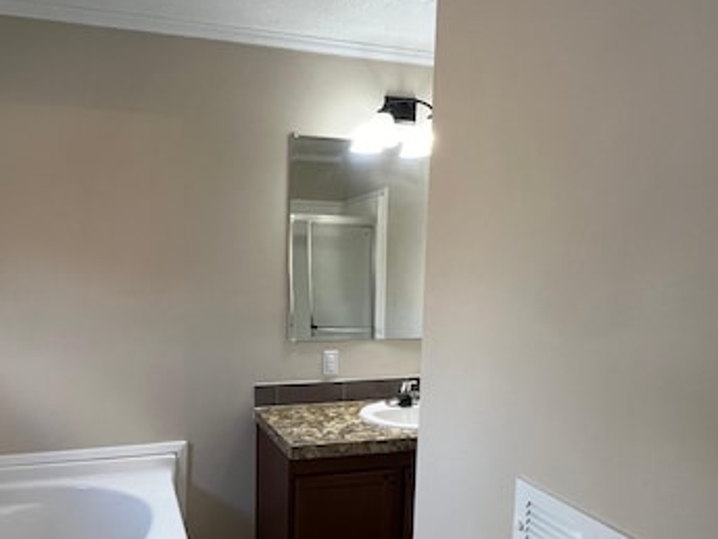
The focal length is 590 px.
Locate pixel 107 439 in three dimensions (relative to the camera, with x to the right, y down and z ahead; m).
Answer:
(-1.07, 0.72, 2.33)

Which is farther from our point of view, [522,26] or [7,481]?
[7,481]

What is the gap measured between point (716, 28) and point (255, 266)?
6.85ft

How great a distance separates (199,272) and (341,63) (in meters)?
1.12

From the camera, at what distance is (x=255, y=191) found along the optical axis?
2592mm

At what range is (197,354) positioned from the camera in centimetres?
249

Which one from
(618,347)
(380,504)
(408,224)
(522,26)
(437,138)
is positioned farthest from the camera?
(408,224)

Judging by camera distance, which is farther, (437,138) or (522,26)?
(437,138)

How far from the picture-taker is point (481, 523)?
3.32ft

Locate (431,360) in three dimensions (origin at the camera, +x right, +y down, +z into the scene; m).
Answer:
(0.13, 0.18, 1.17)

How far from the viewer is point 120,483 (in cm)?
219

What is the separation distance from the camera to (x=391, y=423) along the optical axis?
2.46 meters

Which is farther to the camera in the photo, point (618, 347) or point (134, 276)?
point (134, 276)

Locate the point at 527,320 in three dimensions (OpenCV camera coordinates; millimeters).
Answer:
(249, 84, 938)

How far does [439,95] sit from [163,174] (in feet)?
5.19

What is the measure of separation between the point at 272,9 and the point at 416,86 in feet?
2.70

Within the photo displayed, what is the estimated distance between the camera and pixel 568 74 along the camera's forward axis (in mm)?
882

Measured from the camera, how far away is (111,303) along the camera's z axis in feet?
7.68

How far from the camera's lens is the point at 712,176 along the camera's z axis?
2.23ft

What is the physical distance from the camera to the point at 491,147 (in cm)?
103

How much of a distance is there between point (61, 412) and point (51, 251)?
661 mm

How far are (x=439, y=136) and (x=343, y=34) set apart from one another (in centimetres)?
167

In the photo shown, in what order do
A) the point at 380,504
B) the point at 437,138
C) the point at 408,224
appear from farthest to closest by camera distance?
the point at 408,224 → the point at 380,504 → the point at 437,138
